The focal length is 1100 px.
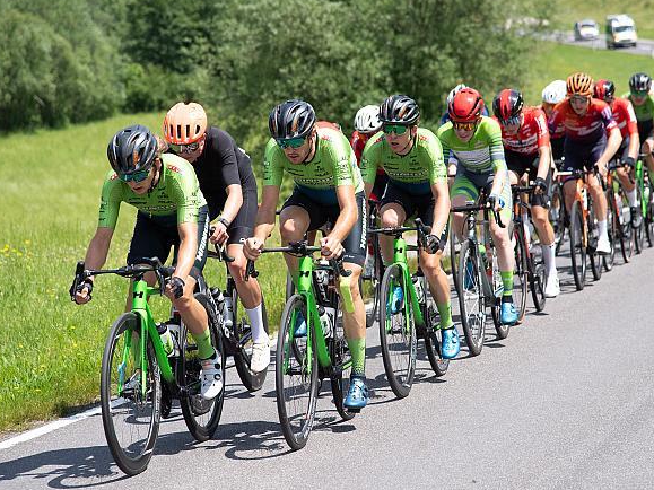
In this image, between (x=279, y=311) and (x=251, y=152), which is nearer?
(x=279, y=311)

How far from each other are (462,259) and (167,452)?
3.49 meters

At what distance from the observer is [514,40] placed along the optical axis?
1426 inches

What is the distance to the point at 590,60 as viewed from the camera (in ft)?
243

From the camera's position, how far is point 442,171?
328 inches

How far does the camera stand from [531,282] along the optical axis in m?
10.9

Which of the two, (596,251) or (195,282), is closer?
(195,282)

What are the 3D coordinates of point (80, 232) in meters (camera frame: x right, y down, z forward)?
(-4.67, -0.25, 20.94)

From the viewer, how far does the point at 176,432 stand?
7319 millimetres

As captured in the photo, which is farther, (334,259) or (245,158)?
(245,158)

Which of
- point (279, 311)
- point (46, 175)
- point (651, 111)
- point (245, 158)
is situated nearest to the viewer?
point (245, 158)

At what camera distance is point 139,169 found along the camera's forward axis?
644 centimetres

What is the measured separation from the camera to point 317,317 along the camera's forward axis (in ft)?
22.8

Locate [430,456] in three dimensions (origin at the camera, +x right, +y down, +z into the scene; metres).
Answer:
(0.61, 1.25, 6.50)

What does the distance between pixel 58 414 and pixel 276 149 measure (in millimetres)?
2465

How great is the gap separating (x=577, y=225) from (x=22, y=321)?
609 centimetres

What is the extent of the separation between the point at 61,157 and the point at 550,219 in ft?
144

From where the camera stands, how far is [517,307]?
1080cm

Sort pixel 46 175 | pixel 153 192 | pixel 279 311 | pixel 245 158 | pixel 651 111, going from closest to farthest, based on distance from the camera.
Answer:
1. pixel 153 192
2. pixel 245 158
3. pixel 279 311
4. pixel 651 111
5. pixel 46 175

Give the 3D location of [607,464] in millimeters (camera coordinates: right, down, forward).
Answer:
(1586, 1244, 6231)

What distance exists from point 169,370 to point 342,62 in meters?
28.7

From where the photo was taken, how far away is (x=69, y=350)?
9321 millimetres

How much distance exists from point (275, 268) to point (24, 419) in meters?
6.22
